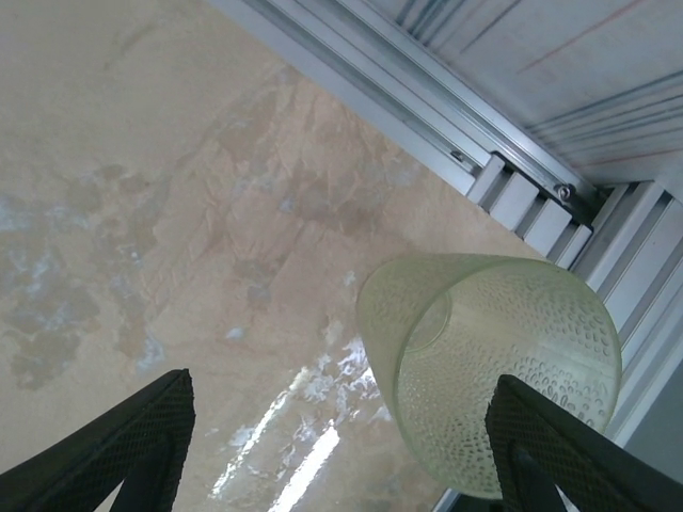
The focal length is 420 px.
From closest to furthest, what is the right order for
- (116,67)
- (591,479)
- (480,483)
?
1. (591,479)
2. (480,483)
3. (116,67)

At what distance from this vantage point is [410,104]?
254mm

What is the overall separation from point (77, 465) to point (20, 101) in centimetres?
21.6

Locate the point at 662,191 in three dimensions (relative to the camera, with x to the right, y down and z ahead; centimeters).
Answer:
(20.5, -3.9, 26.4)

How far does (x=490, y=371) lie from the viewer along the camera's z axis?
0.656ft

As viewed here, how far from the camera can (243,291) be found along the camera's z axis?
232 mm

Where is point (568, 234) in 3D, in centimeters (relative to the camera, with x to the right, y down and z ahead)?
(15.3, -1.3, 27.9)

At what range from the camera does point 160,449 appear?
0.086 metres

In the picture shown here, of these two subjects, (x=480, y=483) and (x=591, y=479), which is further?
(x=480, y=483)

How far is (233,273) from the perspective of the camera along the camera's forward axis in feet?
0.755

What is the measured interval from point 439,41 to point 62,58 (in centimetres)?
21.1

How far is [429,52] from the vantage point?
271 millimetres

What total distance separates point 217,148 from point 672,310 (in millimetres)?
300

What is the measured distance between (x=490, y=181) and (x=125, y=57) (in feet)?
0.719

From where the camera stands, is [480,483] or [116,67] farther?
[116,67]

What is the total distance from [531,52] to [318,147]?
0.128 meters

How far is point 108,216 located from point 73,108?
0.056 metres

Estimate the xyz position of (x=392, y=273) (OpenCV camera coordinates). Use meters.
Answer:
(0.024, 0.009, 0.194)

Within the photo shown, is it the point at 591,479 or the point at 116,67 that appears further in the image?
the point at 116,67

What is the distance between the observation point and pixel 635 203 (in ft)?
0.873

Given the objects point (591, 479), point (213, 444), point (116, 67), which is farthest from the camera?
point (213, 444)

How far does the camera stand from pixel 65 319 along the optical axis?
0.219 meters

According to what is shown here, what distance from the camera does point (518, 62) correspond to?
242 millimetres
